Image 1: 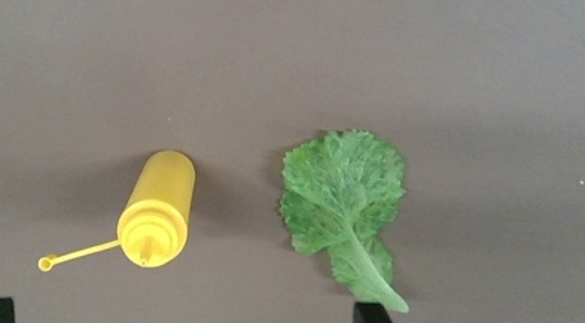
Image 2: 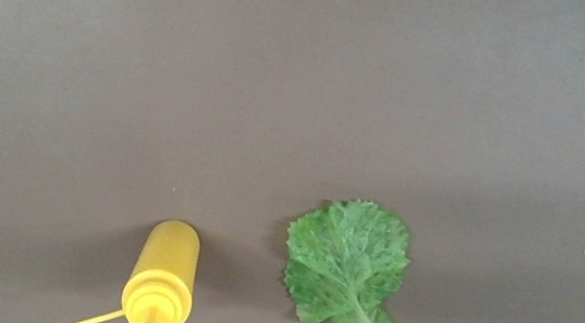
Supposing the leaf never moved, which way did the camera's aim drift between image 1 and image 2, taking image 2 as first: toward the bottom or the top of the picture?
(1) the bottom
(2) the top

(1)

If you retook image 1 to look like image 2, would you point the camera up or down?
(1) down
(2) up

(2)

